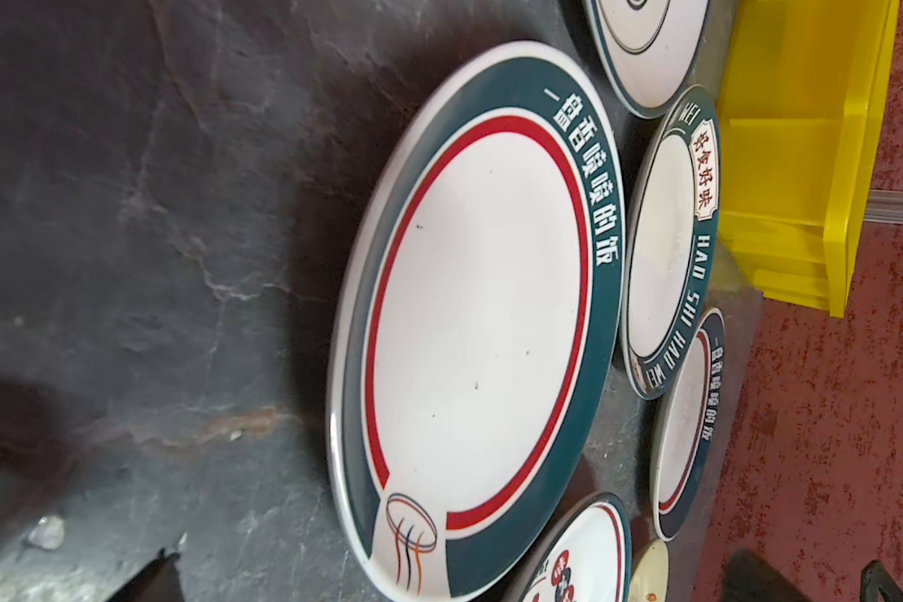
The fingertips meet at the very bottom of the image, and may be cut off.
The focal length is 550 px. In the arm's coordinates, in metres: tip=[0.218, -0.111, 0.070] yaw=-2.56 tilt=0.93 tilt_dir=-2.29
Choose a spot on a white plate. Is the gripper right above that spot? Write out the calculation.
White plate: at (483, 279)
Where the gripper would land: (236, 457)
Offset right in the image ≈ 0.096 m
Offset up in the image ≈ 0.022 m
Image right, in the arm's axes = (cos(yaw), sin(yaw)) = (cos(-2.56), sin(-2.56)) = (-0.836, -0.549)
Image up, in the arm's axes = (-sin(yaw), cos(yaw)) = (0.549, -0.836)
Move = offset right × image right + offset up × image up = 0.096 × (-0.836, -0.549) + 0.022 × (0.549, -0.836) = (-0.068, -0.071) m
New position = tip + move = (0.218, -0.111) + (-0.068, -0.071) = (0.150, -0.182) m
Length of the move = √((-0.068)² + (-0.071)²) = 0.098 m
Lined up (within 0.02 m)? 0.098 ≥ 0.02, so no
